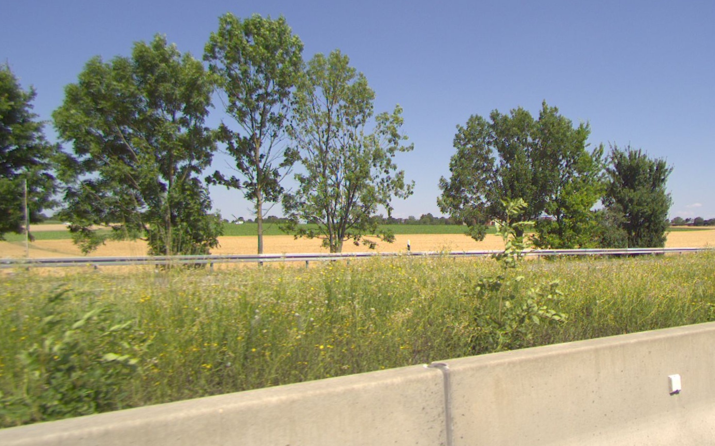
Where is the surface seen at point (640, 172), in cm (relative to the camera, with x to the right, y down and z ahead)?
(2114, -365, 3639)

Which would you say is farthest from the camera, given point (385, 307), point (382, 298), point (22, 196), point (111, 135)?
point (111, 135)

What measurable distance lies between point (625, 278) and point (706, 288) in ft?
3.62

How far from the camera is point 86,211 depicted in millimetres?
23415

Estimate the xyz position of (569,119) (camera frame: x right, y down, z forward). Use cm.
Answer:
(1360, -643, 3167)

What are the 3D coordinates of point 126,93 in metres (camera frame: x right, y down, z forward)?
(-9.63, -5.24, 22.28)

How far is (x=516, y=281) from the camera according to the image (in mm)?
3874

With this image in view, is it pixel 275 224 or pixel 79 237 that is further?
pixel 275 224

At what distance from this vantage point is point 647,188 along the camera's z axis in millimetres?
37076

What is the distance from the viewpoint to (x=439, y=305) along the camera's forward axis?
11.7ft

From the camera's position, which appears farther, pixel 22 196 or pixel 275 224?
pixel 275 224

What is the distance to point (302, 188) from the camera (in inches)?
1140

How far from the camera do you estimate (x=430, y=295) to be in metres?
3.39

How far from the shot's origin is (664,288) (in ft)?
11.3

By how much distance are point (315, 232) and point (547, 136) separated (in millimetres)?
15865

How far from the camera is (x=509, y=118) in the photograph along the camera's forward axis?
102 ft

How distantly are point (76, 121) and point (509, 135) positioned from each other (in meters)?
22.9

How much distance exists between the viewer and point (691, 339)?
10.2ft

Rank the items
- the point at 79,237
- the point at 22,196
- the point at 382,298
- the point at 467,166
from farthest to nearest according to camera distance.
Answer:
the point at 467,166, the point at 79,237, the point at 22,196, the point at 382,298

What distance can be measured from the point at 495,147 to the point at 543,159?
141 inches

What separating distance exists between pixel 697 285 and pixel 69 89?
22.4m

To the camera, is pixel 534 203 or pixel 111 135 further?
pixel 534 203

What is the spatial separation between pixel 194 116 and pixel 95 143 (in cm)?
406
